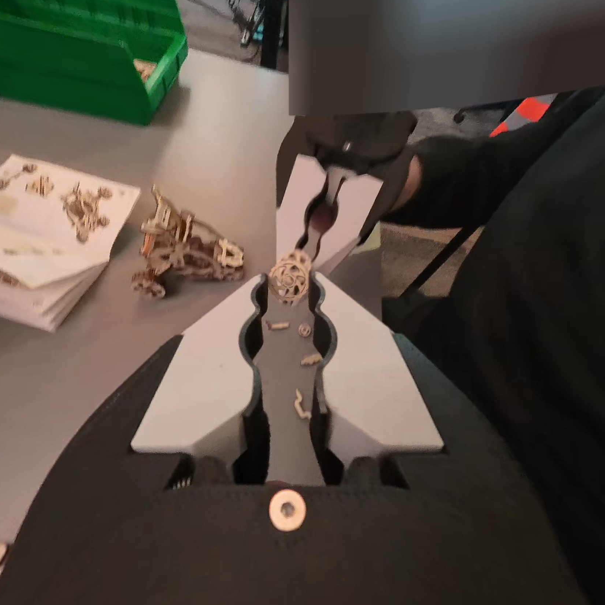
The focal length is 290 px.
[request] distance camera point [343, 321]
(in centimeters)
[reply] 10.0 cm
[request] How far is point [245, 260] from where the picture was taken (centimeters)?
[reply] 34.5 cm
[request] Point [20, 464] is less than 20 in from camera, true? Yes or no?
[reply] Yes
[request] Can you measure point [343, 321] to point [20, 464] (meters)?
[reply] 0.272 m
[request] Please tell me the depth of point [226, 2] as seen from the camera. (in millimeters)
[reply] 2626 mm
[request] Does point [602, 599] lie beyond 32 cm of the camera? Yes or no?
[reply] No
